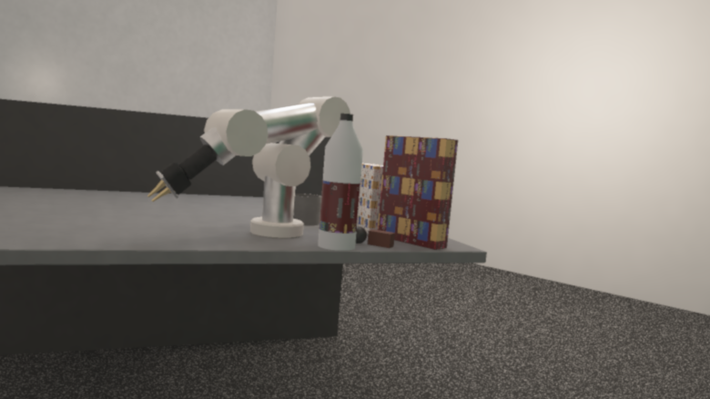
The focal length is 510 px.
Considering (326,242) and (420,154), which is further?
(420,154)

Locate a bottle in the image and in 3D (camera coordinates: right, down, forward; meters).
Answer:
(340, 188), at (-0.032, -0.025, 1.137)

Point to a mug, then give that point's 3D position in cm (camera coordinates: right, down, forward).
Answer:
[307, 208], at (-13.9, 2.6, 145.9)

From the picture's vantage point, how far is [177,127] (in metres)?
1.946

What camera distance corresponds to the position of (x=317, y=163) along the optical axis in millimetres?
2172

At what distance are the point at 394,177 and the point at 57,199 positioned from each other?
1.069 metres

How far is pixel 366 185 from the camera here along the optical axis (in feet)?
4.708

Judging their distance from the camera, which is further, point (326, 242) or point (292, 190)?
point (292, 190)

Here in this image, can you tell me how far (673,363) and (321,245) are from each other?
2.046 metres

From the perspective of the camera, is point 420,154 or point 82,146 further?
point 82,146

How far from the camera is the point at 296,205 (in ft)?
4.802

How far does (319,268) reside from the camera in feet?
7.338

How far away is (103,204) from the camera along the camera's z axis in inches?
60.34

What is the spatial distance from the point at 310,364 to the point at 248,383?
0.286 m

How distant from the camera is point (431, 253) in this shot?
4.055 ft

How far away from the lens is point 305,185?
2.165m

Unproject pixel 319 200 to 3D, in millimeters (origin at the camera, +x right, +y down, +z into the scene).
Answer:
(-104, 3, 1485)

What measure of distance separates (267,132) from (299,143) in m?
0.141

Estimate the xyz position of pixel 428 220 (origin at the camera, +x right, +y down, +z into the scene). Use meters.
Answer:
(0.183, 0.052, 1.269)

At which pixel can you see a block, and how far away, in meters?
(380,238), 1.236 meters

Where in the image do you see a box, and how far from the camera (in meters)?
[418,189], 1.289 meters
